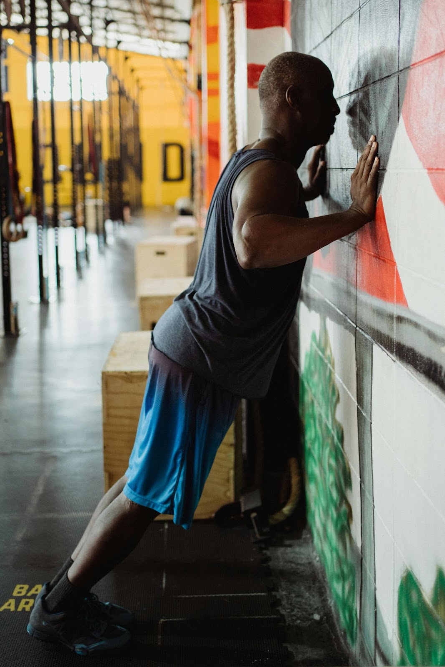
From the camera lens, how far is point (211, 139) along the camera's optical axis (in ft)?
19.4

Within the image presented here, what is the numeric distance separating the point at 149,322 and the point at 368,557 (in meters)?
2.48

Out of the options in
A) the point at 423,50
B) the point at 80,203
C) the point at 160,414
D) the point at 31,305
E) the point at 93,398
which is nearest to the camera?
the point at 423,50

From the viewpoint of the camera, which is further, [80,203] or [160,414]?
[80,203]

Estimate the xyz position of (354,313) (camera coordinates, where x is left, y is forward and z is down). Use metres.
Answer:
(-0.32, 1.74, -0.05)

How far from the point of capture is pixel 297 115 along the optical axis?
169 centimetres

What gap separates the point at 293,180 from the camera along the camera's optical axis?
159 centimetres

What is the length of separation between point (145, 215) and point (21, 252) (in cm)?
823

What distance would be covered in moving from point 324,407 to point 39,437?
5.74ft

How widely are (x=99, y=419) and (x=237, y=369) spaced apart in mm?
2010

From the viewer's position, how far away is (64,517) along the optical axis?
266cm

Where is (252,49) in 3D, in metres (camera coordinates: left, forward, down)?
(-0.12, 2.86, -1.14)

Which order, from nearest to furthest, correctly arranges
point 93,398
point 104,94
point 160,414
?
point 160,414 → point 93,398 → point 104,94

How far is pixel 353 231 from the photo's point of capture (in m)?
1.56

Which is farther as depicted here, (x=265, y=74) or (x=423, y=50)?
(x=265, y=74)

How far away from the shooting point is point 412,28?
48.0 inches

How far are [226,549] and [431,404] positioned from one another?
144cm

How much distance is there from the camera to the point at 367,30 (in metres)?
1.53

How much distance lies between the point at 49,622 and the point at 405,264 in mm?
1305

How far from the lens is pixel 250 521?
2.60 m

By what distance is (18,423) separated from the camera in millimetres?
3594

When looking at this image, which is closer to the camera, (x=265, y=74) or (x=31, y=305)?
(x=265, y=74)

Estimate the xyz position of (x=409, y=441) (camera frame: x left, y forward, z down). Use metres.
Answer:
(-0.34, 1.31, 0.20)
